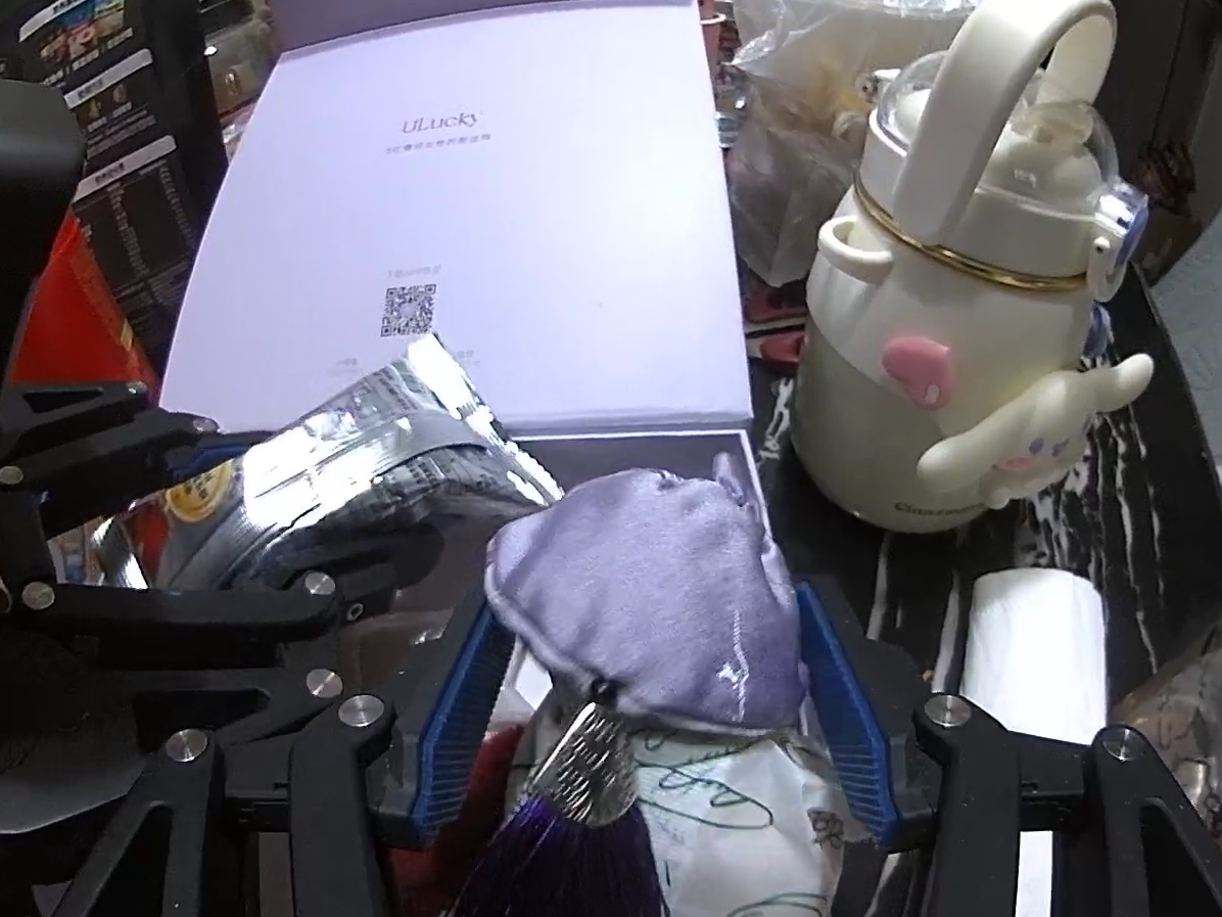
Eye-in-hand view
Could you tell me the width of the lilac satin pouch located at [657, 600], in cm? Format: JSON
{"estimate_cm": 5.3}
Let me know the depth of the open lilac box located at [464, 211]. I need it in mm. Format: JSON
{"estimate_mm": 215}
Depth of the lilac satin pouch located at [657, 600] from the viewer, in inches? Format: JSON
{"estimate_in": 3.8}
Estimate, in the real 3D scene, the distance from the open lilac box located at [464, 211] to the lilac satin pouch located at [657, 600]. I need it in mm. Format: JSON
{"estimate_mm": 173}
